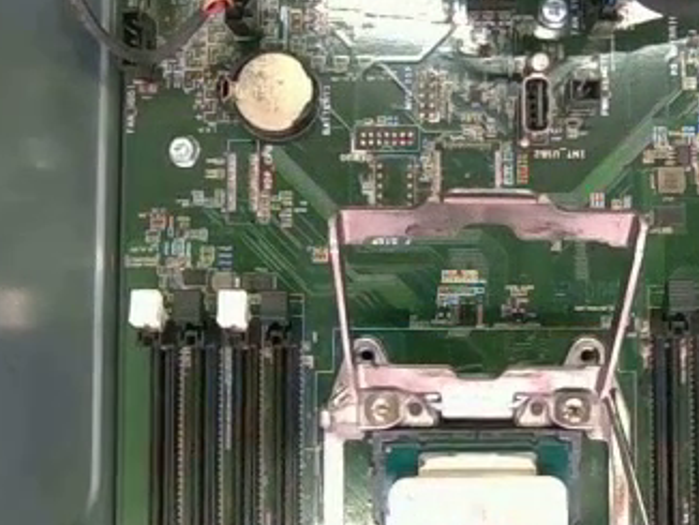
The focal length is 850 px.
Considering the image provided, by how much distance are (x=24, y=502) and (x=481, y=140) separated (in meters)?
0.13

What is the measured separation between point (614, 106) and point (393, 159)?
0.06 m

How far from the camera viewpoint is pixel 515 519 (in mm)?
197

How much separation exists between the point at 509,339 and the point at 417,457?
0.04m

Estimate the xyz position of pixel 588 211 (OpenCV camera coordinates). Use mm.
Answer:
(45, -10, 158)

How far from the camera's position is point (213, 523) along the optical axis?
214mm

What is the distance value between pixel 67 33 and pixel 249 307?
75 millimetres

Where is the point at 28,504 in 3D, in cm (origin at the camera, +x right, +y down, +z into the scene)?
(-6.6, 5.0, 18.4)

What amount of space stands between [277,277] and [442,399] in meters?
0.05

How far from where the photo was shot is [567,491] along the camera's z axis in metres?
0.20

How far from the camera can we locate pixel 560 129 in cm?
21.2

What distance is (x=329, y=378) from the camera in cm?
21.5

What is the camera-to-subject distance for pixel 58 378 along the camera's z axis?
7.81 inches

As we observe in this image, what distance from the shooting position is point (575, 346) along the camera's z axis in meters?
0.21

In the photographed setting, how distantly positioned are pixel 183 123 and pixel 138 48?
0.069 feet

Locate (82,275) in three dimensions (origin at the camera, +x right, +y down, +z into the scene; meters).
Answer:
(-0.063, 0.003, 0.211)

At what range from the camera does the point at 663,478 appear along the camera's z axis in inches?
8.01

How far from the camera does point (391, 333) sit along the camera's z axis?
21.5cm
